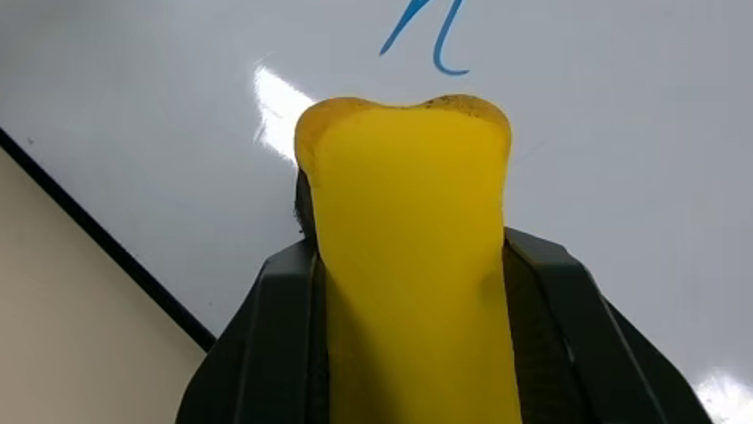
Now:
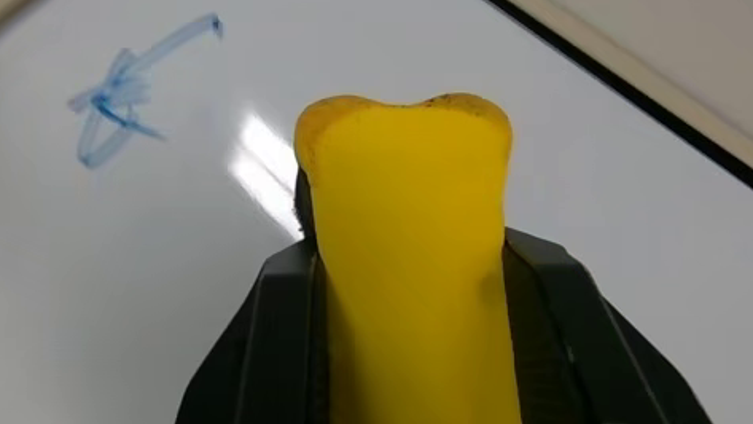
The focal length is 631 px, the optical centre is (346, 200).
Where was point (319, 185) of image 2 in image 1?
on the gripper
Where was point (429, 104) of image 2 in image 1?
on the gripper
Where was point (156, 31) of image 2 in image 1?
out of view
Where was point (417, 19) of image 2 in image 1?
out of view
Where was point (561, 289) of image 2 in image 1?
on the gripper
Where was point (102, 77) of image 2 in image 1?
out of view
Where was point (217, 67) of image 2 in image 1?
out of view
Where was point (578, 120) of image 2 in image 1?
out of view
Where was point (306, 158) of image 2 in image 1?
on the gripper
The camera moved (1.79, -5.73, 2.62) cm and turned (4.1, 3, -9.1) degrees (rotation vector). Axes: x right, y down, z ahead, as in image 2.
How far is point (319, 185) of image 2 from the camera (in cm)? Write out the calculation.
Match in image 1: it moves with the camera, so can't triangulate
Depth by eye ≈ 9.1 cm
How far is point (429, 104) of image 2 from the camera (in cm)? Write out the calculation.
Match in image 1: it moves with the camera, so can't triangulate
Depth by eye ≈ 9.8 cm
